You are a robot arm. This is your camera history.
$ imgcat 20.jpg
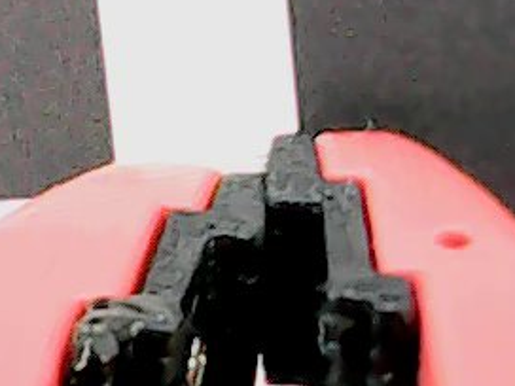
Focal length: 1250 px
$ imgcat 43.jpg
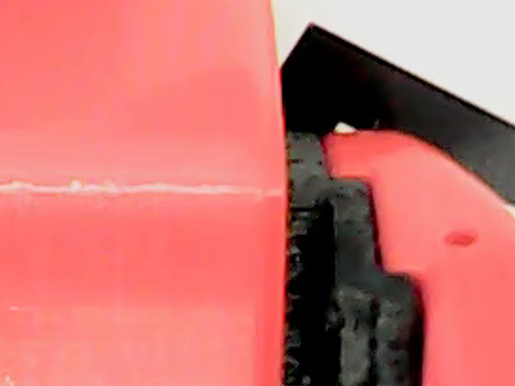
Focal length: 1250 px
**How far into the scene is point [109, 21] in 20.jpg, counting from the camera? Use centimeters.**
7.0cm

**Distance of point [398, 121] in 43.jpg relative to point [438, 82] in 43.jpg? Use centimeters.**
0.4cm

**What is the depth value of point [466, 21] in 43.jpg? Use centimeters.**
7.6cm

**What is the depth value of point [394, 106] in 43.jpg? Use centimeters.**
7.8cm

